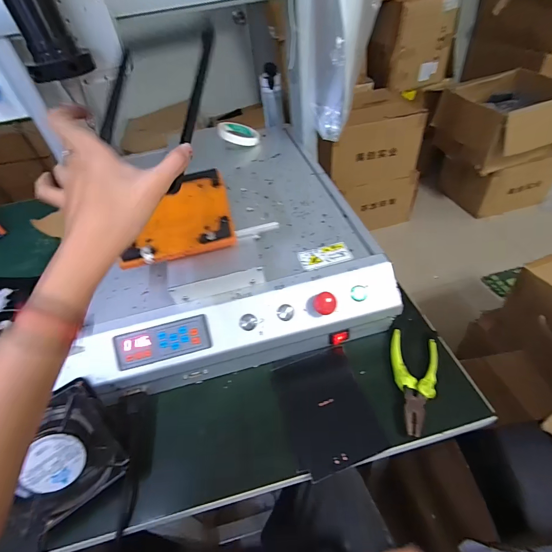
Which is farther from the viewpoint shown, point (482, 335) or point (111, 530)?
point (482, 335)

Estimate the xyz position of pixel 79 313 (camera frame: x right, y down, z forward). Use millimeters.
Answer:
(-144, 28, 239)

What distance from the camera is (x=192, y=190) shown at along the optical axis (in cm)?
52.4

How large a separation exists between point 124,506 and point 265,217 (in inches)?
15.42

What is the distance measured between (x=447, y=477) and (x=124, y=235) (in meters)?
0.661

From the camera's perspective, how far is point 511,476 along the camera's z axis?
691mm

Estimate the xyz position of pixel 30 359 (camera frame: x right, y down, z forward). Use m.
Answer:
(-0.161, 0.055, 0.215)

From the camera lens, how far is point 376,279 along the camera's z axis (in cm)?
42.9

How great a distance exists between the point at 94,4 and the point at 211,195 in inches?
10.99

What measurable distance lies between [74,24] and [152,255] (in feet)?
1.074

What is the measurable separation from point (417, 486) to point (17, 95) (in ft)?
3.592

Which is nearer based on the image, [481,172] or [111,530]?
[111,530]

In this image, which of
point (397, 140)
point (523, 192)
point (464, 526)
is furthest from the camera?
point (523, 192)

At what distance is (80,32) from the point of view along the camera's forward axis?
0.441m

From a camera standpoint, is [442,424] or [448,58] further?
[448,58]

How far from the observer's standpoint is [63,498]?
37.0 cm

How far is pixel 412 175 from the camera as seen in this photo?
1.690 m

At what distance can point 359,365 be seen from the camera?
0.460 m

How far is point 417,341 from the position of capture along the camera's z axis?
1.544ft

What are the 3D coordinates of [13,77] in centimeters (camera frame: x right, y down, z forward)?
(-42.6, -32.1, 53.0)

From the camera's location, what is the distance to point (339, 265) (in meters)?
0.443

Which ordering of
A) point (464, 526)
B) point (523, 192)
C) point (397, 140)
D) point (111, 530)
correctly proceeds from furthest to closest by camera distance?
1. point (523, 192)
2. point (397, 140)
3. point (464, 526)
4. point (111, 530)

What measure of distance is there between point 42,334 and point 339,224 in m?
0.403
